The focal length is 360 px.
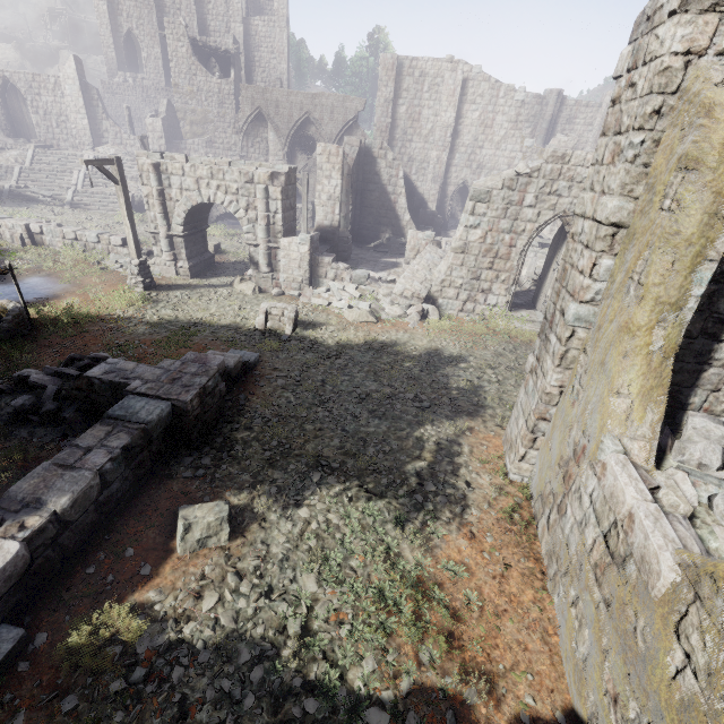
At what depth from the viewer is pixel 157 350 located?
1061 cm

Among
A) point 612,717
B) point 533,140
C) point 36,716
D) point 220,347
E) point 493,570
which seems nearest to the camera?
point 612,717

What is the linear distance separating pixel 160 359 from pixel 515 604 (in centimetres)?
1003

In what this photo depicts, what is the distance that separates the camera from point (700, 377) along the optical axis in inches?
226

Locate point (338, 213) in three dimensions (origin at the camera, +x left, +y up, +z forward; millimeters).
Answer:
(1200, 7699, 18734)

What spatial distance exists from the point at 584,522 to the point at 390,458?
3517 mm

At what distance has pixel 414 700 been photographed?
3.97 m

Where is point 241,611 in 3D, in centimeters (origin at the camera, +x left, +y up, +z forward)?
(154, -320, 464)

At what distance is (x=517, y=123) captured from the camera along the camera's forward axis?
27938 millimetres

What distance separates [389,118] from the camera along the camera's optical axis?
2916 centimetres

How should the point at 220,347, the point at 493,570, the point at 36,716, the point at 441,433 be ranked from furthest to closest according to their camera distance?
the point at 220,347 → the point at 441,433 → the point at 493,570 → the point at 36,716

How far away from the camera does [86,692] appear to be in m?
3.81

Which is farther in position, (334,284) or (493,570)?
(334,284)

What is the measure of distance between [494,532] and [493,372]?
5941mm

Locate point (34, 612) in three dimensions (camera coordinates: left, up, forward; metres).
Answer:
(4.00, -3.06, 4.42)

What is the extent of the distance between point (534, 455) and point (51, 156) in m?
37.0

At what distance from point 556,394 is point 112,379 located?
26.9 ft

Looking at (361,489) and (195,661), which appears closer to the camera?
(195,661)

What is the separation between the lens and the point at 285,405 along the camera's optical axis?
870 centimetres

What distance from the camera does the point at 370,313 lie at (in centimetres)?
1400

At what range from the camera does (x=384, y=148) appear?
21859mm

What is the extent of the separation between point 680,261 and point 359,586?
5.59m

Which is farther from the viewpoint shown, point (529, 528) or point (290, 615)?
point (529, 528)
